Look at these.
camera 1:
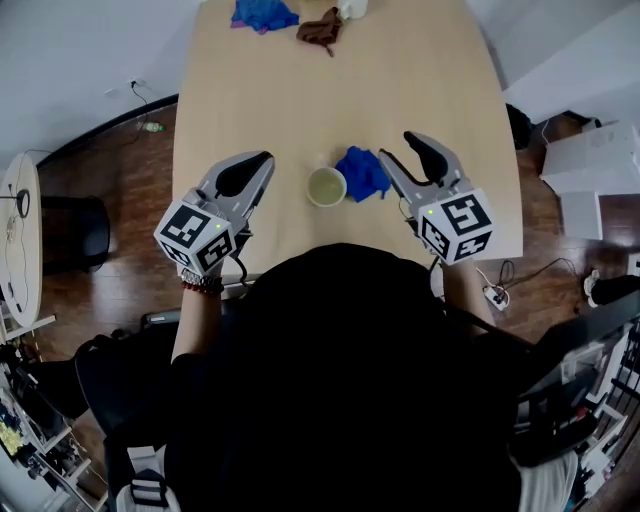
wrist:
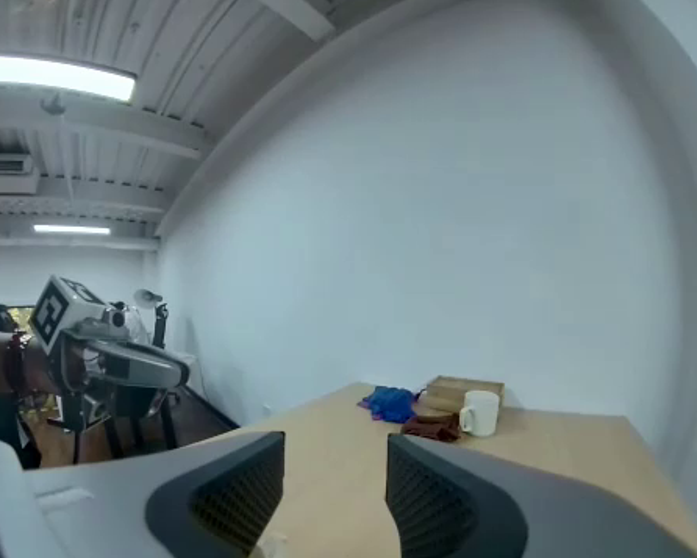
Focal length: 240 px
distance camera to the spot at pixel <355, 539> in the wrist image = 22.2 centimetres
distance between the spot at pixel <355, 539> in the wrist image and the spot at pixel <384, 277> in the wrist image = 82.5 centimetres
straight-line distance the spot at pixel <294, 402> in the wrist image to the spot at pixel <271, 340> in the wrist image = 39.9 centimetres
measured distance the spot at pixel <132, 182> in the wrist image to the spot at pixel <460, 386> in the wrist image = 372.3 centimetres
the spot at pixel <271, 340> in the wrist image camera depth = 133.7 centimetres
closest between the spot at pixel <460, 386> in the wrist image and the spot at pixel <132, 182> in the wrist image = the spot at pixel <460, 386> in the wrist image
